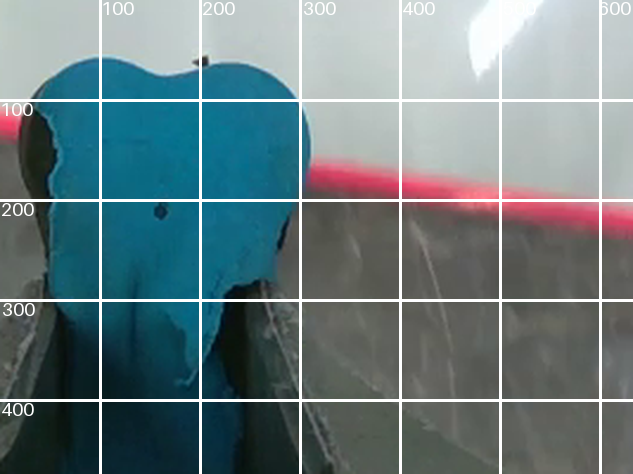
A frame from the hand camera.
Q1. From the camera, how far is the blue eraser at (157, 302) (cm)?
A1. 12.8

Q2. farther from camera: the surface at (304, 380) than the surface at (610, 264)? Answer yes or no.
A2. no

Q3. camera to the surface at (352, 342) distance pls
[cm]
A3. 25.3

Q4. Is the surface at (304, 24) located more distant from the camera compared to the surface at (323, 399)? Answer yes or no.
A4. yes

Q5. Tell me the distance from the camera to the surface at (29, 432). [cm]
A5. 9.0

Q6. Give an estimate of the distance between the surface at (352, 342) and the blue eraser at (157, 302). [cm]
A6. 12.9

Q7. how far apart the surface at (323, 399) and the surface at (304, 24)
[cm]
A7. 13.1

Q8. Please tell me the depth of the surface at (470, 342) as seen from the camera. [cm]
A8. 25.9

